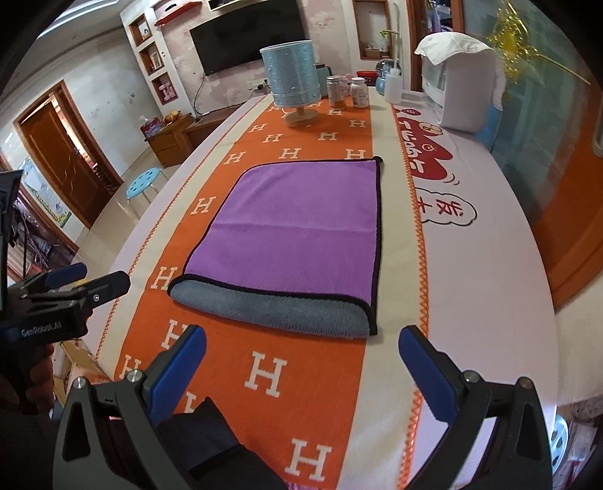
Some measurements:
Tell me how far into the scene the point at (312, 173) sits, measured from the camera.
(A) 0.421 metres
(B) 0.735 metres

A

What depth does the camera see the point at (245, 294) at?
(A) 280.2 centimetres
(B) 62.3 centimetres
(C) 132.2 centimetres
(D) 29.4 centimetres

D

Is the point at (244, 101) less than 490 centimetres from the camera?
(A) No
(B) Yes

B

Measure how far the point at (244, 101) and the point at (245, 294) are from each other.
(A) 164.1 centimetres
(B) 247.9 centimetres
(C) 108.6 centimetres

B

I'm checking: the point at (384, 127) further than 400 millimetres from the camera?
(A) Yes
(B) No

A

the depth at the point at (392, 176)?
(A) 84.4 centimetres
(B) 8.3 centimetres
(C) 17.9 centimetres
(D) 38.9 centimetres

D

